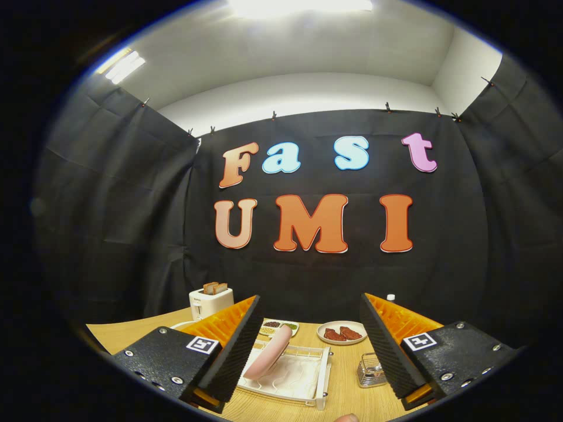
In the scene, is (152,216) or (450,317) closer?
(450,317)

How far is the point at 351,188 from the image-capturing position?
0.828m

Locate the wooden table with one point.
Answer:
(348,387)

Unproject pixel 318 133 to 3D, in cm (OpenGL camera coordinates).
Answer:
(18.8, 48.9, -95.6)

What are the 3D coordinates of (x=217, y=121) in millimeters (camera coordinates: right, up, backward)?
(-601, 914, -1490)

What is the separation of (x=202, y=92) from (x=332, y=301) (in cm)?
274.2

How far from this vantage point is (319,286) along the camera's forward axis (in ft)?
2.566

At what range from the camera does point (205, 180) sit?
115.4cm

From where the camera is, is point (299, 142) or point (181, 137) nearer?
point (299, 142)

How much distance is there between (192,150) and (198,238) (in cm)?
72.4

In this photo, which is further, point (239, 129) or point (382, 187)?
point (239, 129)

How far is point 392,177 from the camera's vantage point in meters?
0.772

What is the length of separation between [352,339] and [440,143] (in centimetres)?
114.2

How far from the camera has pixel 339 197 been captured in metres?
0.835

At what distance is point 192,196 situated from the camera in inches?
46.01

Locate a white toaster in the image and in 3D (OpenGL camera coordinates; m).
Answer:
[210,302], at (-0.279, -0.377, -0.603)

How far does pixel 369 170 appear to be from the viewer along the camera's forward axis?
32.17 inches

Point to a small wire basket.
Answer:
(371, 370)

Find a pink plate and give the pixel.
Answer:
(270, 351)

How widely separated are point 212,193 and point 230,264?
48.5 centimetres

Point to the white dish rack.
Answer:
[292, 375]

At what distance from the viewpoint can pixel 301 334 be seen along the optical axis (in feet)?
1.919
